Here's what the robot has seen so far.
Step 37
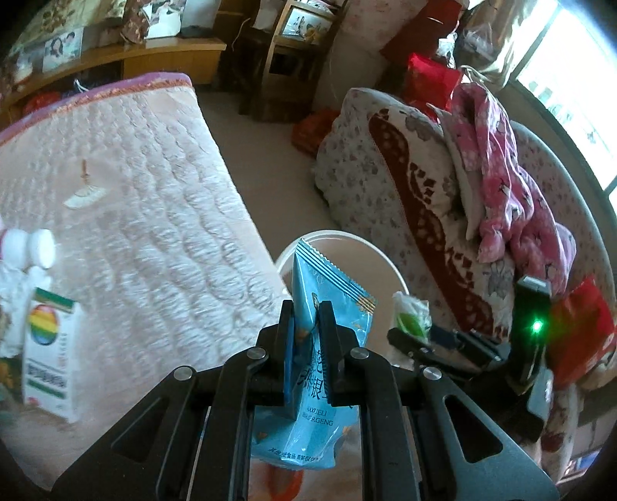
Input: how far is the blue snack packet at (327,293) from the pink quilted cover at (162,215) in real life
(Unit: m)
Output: 0.200 m
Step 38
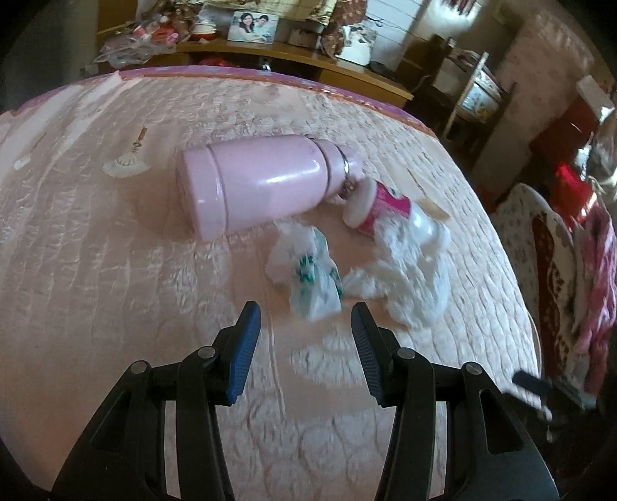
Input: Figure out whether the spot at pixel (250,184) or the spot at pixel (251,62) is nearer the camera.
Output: the spot at pixel (250,184)
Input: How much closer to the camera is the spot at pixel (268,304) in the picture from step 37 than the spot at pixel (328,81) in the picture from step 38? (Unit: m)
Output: 0.781 m
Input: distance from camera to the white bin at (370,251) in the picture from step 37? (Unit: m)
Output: 0.436 m
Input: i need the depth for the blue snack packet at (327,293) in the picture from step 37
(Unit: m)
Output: 0.132 m
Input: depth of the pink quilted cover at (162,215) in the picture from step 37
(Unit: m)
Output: 0.222 m
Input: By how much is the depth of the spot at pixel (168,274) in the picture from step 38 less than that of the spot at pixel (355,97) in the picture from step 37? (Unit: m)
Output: 0.504 m
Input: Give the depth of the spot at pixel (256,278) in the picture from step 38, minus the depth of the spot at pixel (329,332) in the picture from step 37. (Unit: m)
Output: 0.077 m
